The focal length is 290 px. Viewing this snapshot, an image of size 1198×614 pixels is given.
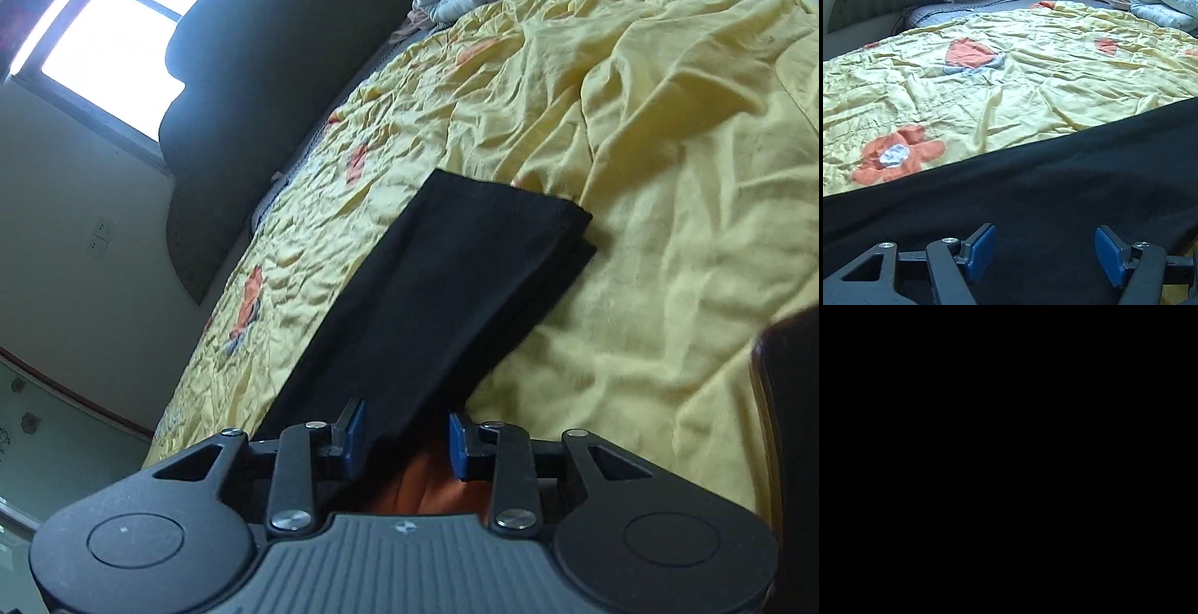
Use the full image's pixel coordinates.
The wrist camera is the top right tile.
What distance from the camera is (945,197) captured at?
0.715 ft

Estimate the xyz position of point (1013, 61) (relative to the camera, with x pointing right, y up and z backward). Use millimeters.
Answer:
(2, 143, -441)

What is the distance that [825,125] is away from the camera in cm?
33.0

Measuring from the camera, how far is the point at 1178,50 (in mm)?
478

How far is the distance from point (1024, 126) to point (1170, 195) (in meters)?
0.16

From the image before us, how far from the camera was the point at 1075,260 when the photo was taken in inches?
6.63

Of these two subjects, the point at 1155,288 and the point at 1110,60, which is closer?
the point at 1155,288

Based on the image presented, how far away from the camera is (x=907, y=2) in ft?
3.98

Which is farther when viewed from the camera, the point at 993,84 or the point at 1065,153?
the point at 993,84

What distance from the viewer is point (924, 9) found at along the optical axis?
111.0cm

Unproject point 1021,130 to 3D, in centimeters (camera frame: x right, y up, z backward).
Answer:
(1.1, 2.2, -29.1)

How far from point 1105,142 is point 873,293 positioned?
0.761 feet

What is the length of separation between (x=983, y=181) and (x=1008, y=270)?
80mm

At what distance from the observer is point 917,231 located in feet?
0.64

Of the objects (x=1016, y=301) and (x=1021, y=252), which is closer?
(x=1016, y=301)

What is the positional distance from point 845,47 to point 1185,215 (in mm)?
1503

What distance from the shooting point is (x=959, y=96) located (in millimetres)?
361
